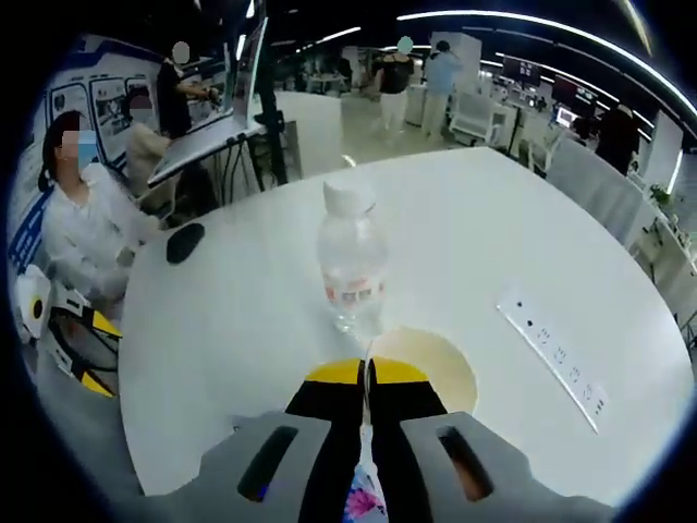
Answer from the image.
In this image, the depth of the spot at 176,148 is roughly 16 inches.
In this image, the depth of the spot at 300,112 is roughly 60 inches.
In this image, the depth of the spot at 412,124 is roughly 144 inches.
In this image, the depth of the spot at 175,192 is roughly 41 inches.
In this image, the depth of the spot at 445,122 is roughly 119 inches.
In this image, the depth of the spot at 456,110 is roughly 87 inches.
